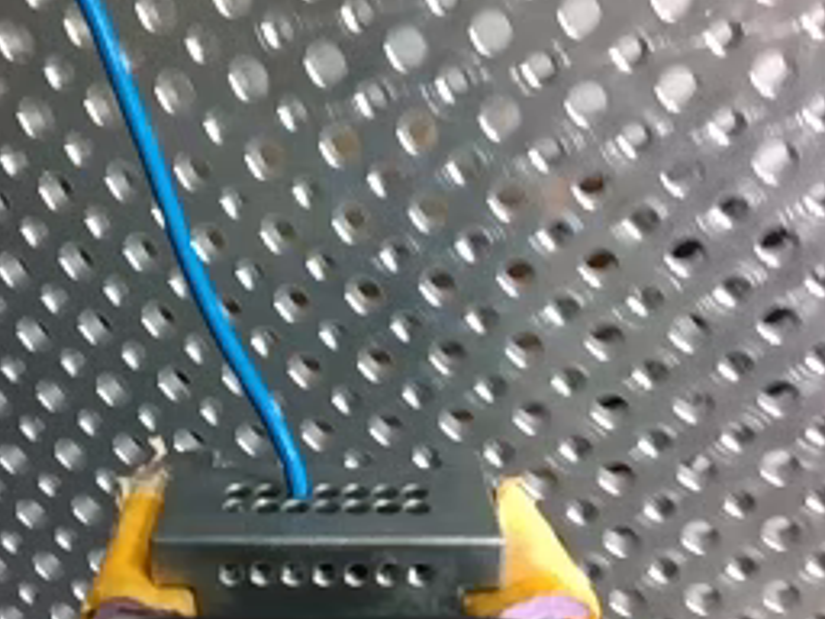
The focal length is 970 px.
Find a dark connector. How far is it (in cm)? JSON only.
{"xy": [330, 520], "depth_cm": 11.5}
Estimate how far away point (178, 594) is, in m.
0.115
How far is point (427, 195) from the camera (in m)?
0.245
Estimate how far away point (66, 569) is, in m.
0.318
